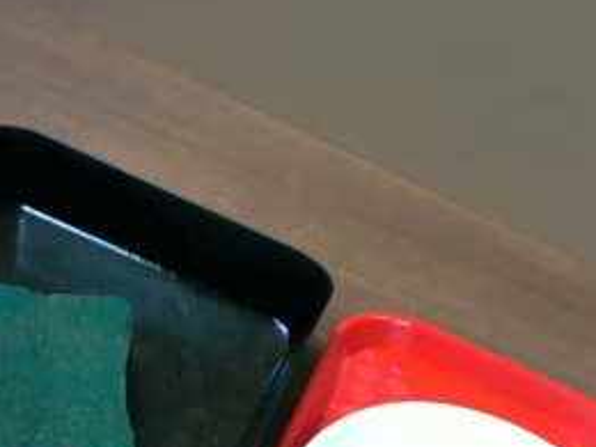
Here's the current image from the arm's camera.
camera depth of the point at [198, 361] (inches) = 14.0
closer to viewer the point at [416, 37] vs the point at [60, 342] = point at [60, 342]
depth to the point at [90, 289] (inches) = 14.8
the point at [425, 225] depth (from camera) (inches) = 22.1
